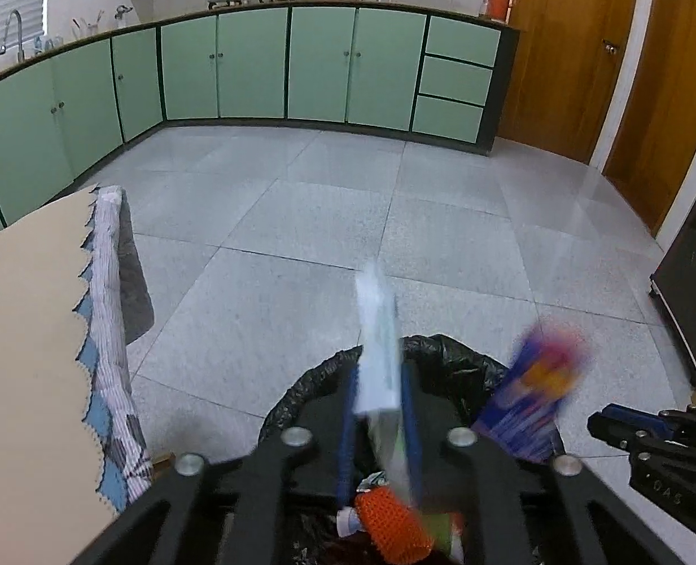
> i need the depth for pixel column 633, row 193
I'd estimate 168.1 cm.
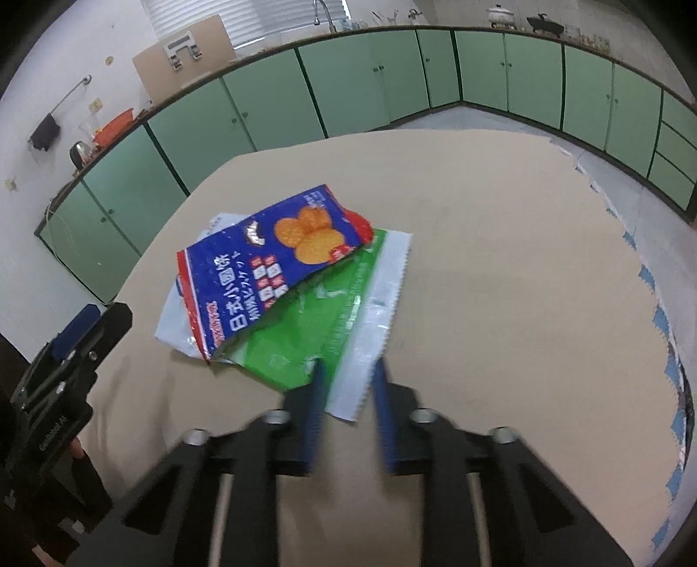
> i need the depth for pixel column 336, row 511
I'd estimate 9.3 cm.
